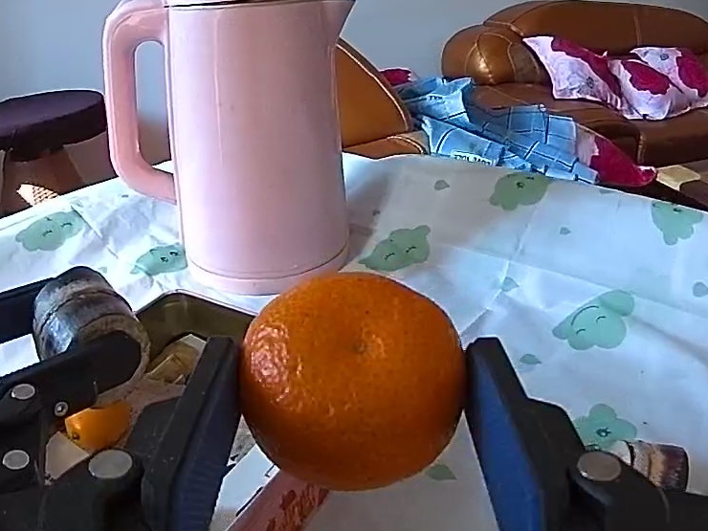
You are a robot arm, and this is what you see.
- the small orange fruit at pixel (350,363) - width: 4 centimetres.
